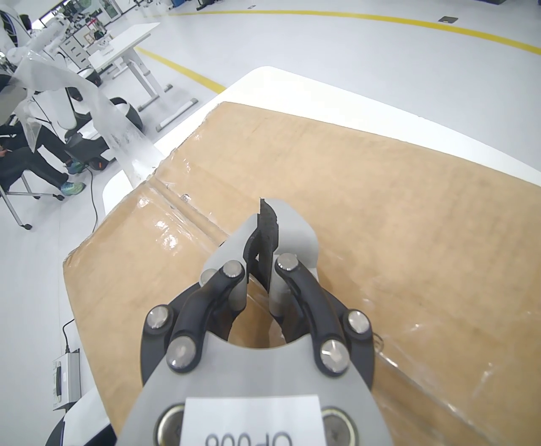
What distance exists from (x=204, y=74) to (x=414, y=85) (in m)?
1.965

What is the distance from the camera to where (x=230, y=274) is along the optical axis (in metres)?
0.082

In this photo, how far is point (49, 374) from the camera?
1.008 meters

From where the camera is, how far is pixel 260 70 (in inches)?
22.33

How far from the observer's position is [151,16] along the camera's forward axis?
4.709 metres

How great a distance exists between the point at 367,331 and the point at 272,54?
2407mm

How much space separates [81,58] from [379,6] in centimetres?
472.8

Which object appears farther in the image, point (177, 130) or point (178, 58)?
point (178, 58)

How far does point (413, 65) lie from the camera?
1211 mm

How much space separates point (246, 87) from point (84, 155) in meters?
1.856

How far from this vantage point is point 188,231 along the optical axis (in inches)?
7.47

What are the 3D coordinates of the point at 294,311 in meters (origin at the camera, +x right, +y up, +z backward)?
(0.014, -0.037, -0.079)

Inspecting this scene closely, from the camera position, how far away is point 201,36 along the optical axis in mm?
2842

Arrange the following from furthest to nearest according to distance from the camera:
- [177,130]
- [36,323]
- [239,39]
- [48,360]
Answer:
1. [239,39]
2. [36,323]
3. [48,360]
4. [177,130]

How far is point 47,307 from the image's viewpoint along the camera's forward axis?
4.125ft

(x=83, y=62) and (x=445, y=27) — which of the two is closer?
(x=445, y=27)

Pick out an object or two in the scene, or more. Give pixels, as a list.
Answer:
- tape (123,134)

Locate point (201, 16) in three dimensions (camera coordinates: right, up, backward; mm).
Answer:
(-1015, 3606, -3406)
